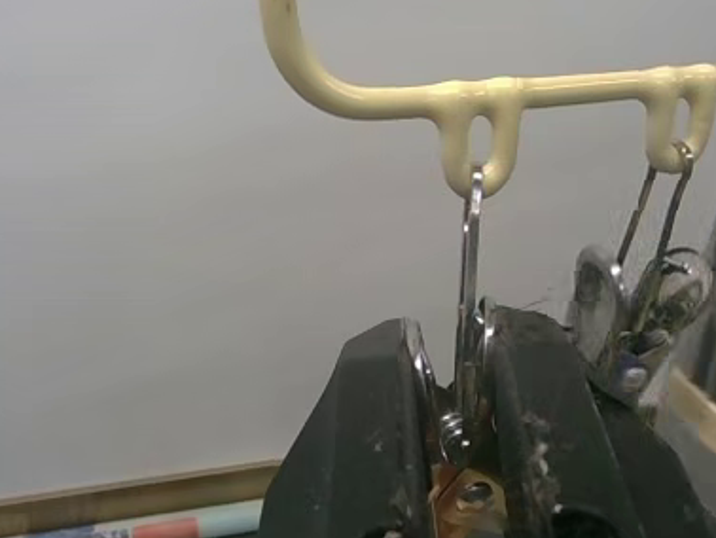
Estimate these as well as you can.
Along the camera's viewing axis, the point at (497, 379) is 8 cm out.
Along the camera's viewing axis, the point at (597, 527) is 6 cm out.
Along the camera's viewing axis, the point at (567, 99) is 8 cm out.
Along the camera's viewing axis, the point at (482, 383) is 9 cm out.
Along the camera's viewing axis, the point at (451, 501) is 10 cm out.
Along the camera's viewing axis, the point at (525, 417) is 7 cm out.
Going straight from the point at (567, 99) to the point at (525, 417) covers 4 cm.
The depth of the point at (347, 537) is 6 cm.
